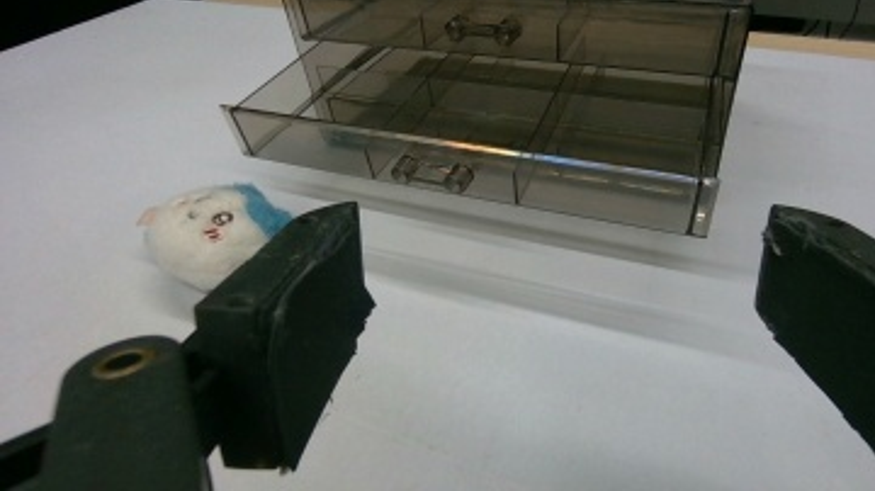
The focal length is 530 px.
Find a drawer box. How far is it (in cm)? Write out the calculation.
Location: (528, 91)
Opposite edges: (288, 11), (733, 88)
Size in pixels = √((733 − 288)² + (88 − 11)²) = 452 px
True size ≈ 23.2 cm
Distance = focal length × true size ÷ size in pixels = 530 × 23.2 ÷ 452 = 27.2 cm
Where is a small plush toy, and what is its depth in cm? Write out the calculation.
Location: (212, 227)
Opposite edges: (159, 266), (254, 187)
Size in pixels = √((254 − 159)² + (266 − 187)²) = 124 px
True size ≈ 5.3 cm
Distance = focal length × true size ÷ size in pixels = 530 × 5.3 ÷ 124 = 22.7 cm
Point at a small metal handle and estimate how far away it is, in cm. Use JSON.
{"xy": [460, 27], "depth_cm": 25.2}
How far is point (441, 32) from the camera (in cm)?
26.4
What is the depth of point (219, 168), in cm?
32.5
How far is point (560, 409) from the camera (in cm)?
19.0
